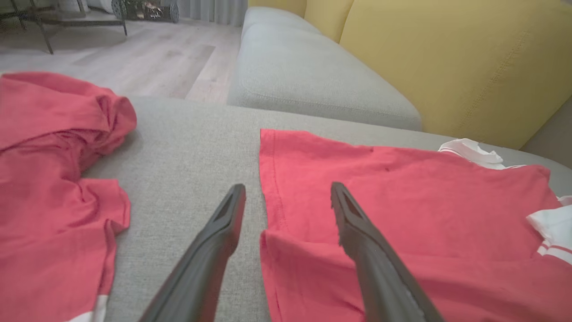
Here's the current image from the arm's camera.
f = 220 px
Say the depth of the cloth @ (403, 215). Measure in cm.

21.7 centimeters

Say the depth of pixel (124, 105). Measure in cm.

23.4 centimeters

Say the depth of pixel (207, 42). Measure in cm.

219.3 centimeters

Say the depth of pixel (138, 139). Measure in cm.

25.8 centimeters

Say the depth of pixel (253, 97). Measure in cm.

54.6 centimeters

Say the depth of pixel (249, 94). Measure in cm.

55.0 centimeters

I wonder if pixel (128, 246) is further away from the camera than pixel (131, 78). Yes or no?

no

